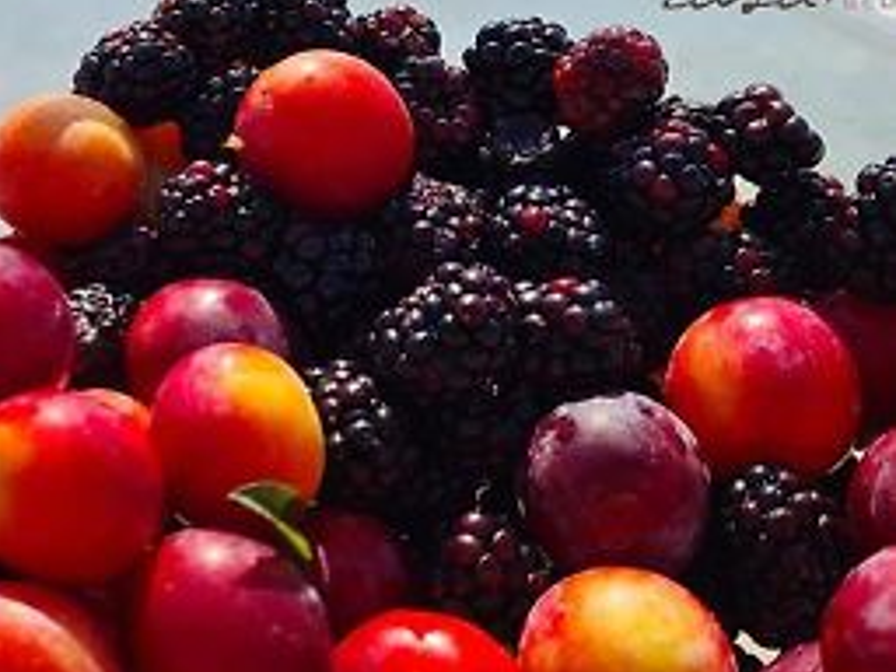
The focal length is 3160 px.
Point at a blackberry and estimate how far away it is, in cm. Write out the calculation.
Location: (775, 554)
Edge pixels: (775, 467), (775, 645)
Size in pixels = 645 - 467 = 178 px
Actual size: about 2.4 cm
Distance from the camera = focal length * actual size / size in pixels = 3160 * 2.4 / 178 = 42.6 cm
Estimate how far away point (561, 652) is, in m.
0.409
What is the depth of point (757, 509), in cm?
43.6
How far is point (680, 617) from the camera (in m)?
0.410
